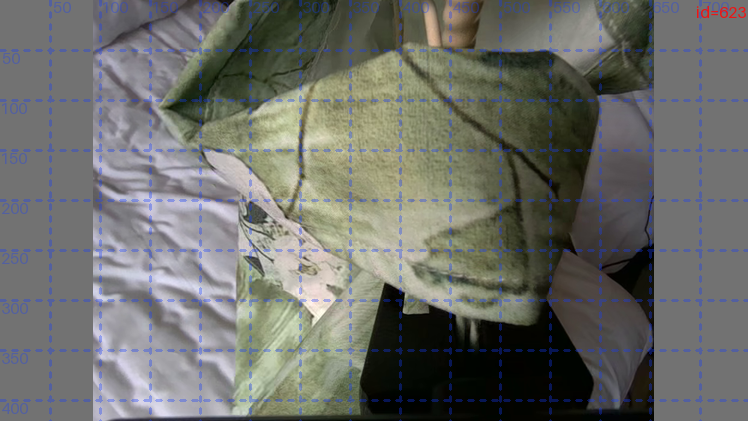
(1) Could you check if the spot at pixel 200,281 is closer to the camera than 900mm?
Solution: yep
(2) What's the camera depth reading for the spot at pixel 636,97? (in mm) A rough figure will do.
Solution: 949mm
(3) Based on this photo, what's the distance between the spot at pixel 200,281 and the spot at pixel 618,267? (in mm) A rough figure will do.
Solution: 1115mm
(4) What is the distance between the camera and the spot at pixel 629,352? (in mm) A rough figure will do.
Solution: 511mm
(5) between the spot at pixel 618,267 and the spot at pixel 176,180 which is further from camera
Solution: the spot at pixel 618,267
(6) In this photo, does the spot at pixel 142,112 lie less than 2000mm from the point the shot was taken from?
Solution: yep
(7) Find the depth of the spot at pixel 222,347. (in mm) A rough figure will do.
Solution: 440mm
